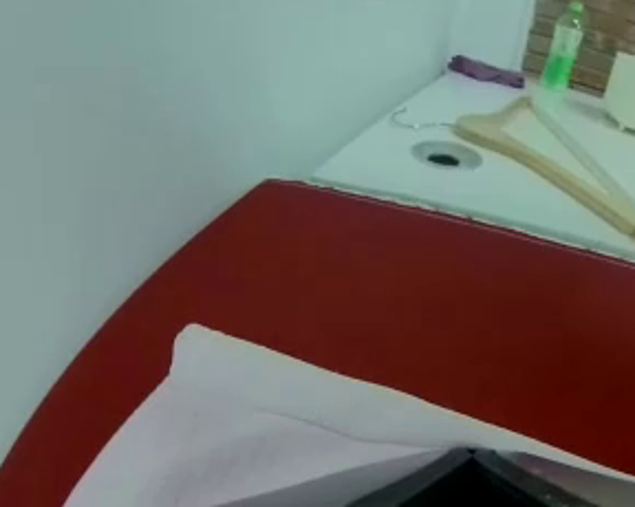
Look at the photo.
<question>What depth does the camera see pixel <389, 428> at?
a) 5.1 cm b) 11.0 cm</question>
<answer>b</answer>
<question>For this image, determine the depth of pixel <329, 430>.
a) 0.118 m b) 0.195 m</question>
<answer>a</answer>
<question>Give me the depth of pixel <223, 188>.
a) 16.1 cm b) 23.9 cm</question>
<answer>b</answer>
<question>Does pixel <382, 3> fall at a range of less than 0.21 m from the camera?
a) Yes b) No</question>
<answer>b</answer>
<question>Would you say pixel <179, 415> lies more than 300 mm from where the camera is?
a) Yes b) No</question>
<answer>b</answer>
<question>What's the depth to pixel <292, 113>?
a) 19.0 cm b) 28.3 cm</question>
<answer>b</answer>
